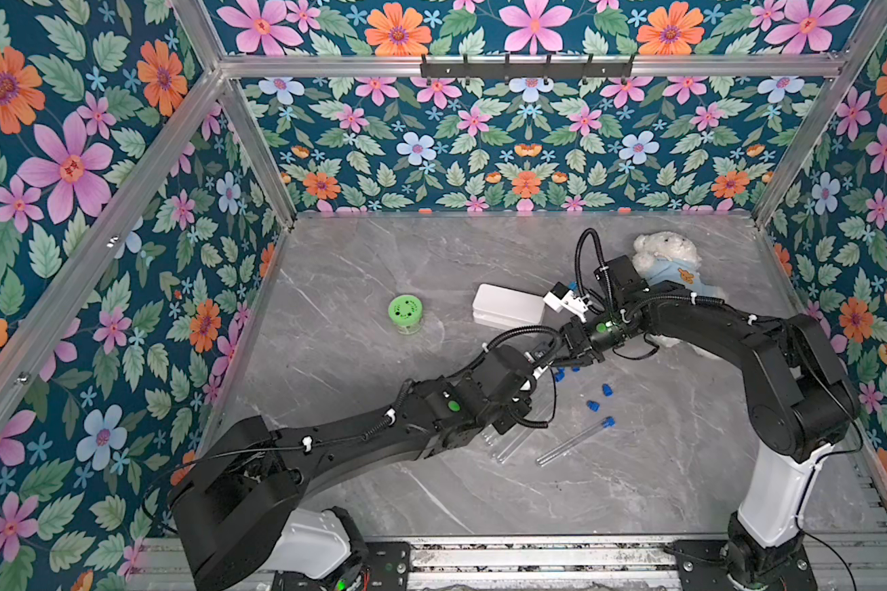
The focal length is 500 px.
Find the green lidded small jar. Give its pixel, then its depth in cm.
(405, 311), 99.3 cm
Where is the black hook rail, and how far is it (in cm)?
(506, 68), 93.8 cm
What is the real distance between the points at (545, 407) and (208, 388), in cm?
64.8
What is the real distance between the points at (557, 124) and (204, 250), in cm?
75.5
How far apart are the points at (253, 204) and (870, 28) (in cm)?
127.7
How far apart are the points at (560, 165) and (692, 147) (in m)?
0.299
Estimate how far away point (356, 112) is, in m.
1.050
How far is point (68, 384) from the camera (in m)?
0.661
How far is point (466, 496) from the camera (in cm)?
82.4
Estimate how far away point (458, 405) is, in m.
0.613
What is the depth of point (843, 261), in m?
0.992
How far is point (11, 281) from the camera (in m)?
0.578
